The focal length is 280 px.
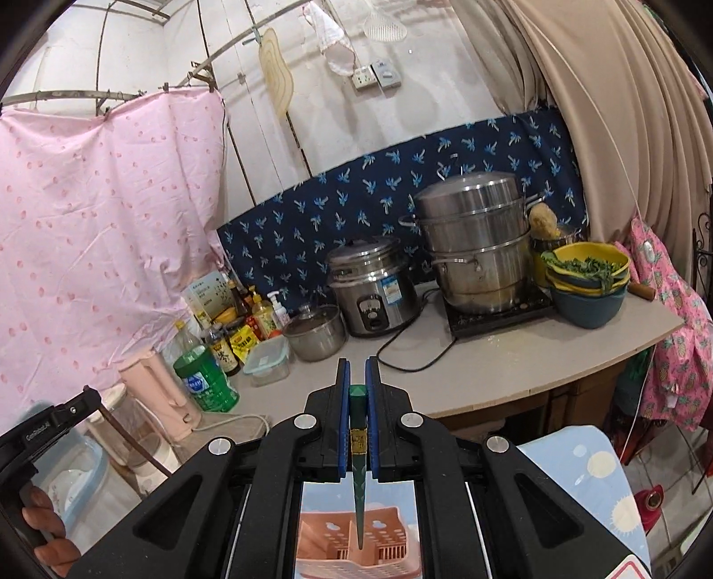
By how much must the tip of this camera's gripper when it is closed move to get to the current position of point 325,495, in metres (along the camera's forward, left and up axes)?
(0.274, 0.060, -0.316)

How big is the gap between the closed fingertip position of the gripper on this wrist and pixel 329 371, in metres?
0.638

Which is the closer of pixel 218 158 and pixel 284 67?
pixel 284 67

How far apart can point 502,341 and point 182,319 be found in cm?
103.3

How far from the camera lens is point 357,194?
0.913m

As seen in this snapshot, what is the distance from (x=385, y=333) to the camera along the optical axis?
2.625 feet

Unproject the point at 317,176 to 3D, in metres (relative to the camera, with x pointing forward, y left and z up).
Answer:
(0.909, 0.144, 0.438)

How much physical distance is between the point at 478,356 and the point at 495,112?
919 millimetres

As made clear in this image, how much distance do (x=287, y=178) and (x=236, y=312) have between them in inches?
22.93

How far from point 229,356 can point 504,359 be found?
845 mm

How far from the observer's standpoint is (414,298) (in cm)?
82.0

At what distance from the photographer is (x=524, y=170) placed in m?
0.754

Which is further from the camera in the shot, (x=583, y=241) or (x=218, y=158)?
(x=218, y=158)

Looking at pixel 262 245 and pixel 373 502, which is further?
pixel 262 245

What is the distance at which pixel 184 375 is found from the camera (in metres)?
0.612

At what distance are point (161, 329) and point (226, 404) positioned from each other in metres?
0.354

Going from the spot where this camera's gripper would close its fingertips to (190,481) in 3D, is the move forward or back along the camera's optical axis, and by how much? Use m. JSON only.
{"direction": "back", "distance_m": 0.089}

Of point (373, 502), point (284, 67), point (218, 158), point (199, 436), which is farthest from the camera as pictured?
point (218, 158)

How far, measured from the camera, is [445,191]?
21.46 inches

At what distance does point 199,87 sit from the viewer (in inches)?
30.48

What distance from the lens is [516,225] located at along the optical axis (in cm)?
53.4

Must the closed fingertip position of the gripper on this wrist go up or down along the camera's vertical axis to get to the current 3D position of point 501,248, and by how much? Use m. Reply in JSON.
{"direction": "up", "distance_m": 0.149}

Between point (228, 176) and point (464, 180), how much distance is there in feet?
3.359

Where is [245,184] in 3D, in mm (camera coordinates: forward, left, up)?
(1072, 499, 508)

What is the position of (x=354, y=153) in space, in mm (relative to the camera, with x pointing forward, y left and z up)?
(961, 14, 560)

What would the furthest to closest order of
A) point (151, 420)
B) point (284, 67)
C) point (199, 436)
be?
point (284, 67), point (199, 436), point (151, 420)

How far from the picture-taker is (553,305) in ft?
1.880
